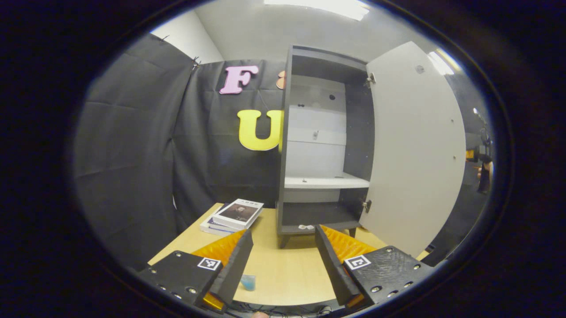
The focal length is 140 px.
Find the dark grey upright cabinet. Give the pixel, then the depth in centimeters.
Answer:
(357,132), 65.1 centimeters

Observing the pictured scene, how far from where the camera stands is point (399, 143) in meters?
0.345

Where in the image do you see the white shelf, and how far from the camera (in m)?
[327,180], 0.555 m

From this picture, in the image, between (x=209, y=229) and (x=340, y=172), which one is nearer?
(x=209, y=229)

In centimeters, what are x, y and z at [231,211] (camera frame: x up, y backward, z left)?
(-30.3, -65.4, 26.7)

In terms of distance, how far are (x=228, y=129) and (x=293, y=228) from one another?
0.858 metres

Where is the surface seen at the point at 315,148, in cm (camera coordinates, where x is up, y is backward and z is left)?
(7.6, -78.0, -18.7)

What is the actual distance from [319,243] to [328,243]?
2.1 centimetres

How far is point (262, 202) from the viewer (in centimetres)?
101.3

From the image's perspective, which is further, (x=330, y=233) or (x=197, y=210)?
(x=197, y=210)

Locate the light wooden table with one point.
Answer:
(283, 269)

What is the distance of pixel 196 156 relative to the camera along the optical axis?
923 millimetres

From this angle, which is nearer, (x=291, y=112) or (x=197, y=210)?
(x=291, y=112)

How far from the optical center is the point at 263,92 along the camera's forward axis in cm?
99.6

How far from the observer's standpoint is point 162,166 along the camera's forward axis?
735mm

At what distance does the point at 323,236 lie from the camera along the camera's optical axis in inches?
4.55

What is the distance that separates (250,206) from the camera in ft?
2.487

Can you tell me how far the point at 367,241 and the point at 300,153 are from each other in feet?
2.234

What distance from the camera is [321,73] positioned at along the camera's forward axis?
643 mm

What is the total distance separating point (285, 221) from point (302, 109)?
67.5 cm
